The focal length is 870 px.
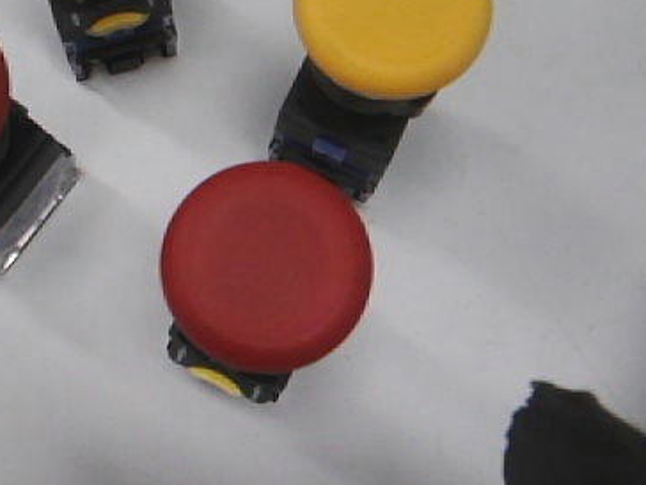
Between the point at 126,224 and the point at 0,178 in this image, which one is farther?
the point at 126,224

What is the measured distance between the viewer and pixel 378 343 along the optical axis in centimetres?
22.9

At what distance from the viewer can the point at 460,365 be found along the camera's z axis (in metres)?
0.230

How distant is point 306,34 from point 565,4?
0.117 meters

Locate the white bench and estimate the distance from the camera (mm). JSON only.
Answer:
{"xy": [584, 91], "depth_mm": 251}

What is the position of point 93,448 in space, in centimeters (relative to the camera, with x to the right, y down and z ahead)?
(-5.7, 5.1, 21.3)

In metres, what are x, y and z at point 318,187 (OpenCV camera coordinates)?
(-0.001, -0.010, 0.159)

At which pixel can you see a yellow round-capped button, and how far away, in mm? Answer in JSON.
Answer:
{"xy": [391, 0], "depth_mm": 168}

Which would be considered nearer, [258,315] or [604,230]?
[258,315]

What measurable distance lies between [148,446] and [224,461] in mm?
19

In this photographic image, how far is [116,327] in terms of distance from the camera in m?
0.221

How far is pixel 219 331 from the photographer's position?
0.150 m

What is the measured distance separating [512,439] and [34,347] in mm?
136

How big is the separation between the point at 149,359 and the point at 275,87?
82mm

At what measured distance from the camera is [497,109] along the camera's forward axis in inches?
9.73

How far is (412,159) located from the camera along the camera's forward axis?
24.1cm

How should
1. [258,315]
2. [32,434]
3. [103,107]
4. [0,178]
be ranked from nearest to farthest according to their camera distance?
[258,315], [0,178], [32,434], [103,107]

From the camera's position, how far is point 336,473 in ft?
0.721

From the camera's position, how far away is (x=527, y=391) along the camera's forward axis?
23.0 cm
